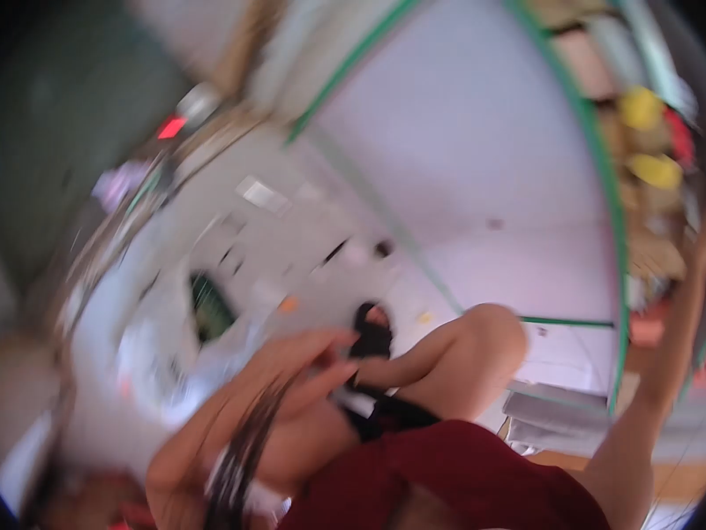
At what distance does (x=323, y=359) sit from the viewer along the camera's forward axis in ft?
0.817

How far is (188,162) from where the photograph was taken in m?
0.507

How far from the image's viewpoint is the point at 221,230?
54.5 centimetres

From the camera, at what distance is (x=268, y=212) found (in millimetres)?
590

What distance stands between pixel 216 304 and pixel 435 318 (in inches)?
24.95

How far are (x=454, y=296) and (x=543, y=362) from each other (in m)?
0.481

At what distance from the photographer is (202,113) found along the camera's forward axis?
19.83 inches

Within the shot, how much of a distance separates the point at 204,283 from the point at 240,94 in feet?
1.556

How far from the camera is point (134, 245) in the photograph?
435mm

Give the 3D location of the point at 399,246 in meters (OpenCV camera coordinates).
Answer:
(0.121, -0.050, 0.708)

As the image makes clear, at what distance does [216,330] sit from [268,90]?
55.2cm

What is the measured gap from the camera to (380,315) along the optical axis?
0.685 m

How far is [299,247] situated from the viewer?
62.9 centimetres

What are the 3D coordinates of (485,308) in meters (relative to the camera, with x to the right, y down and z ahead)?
(0.195, 0.062, 0.361)

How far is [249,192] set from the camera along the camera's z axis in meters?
0.564

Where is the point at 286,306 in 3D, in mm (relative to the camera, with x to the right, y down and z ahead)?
(-151, 93, 600)
